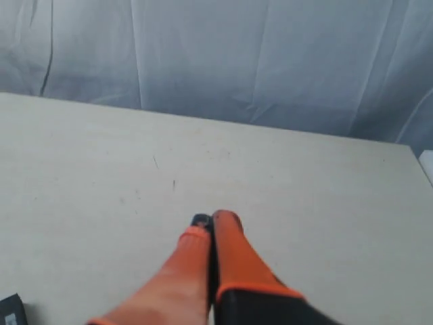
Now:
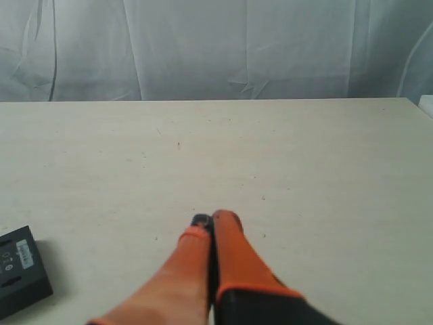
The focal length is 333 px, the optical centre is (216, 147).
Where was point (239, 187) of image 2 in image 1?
hidden
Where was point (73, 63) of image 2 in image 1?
[70, 56]
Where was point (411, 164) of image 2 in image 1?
[399, 244]
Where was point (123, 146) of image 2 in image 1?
[117, 178]
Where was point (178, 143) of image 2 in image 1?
[174, 181]
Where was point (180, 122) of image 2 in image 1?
[178, 150]
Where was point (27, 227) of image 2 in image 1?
[16, 295]
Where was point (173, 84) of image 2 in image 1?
[175, 92]
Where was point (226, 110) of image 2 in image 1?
[227, 139]
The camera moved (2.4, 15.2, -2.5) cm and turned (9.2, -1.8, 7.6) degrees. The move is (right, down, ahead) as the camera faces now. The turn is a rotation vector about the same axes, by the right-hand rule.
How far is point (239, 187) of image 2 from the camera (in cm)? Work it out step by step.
Same point in image 1: hidden, so can't triangulate
Estimated depth: about 44.0 cm
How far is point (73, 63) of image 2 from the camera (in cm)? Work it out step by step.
Same point in image 1: (70, 56)
Lens distortion: small
Without the rotation = (70, 56) rotated by (-9.2, 1.8, -7.6) degrees = (79, 131)
Disparity in y = 131 - 63 = 68 px
Pixels from centre = 131 - 147 = -16 px
Depth = (focal length * move down - pixels from centre * move ahead) / disparity = (333 * 15.2 - (-16) * (-2.5)) / 68 = (5061.6 - 40) / 68 = 5021.6 / 68 = 73.8 cm
